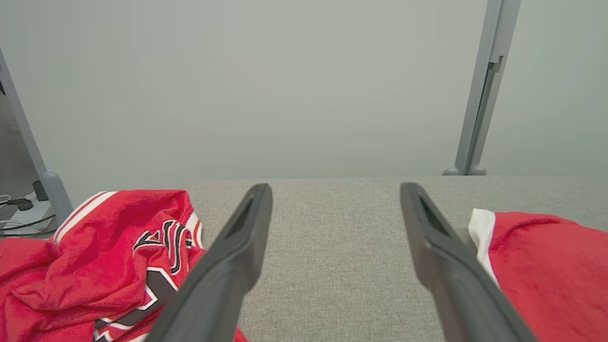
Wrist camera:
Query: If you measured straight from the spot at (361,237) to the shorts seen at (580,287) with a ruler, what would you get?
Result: About 19.1 centimetres.
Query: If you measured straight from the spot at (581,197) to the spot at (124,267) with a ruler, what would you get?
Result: About 52.0 centimetres.
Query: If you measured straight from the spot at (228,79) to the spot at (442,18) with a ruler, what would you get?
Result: About 45.0 centimetres.
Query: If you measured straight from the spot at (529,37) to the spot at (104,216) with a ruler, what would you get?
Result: About 78.7 centimetres.
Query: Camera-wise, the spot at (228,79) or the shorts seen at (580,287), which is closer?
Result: The shorts seen at (580,287).
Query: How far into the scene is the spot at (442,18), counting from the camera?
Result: About 61.2 centimetres.
